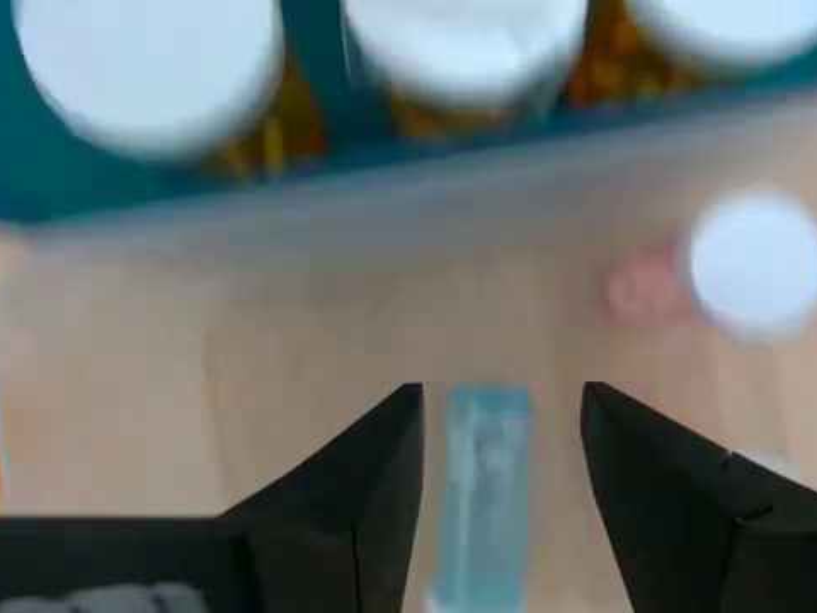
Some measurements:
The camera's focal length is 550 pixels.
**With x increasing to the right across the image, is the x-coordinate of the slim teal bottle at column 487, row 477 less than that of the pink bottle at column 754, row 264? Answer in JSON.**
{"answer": "yes"}

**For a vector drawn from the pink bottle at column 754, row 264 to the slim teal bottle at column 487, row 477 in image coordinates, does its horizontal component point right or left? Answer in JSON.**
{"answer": "left"}

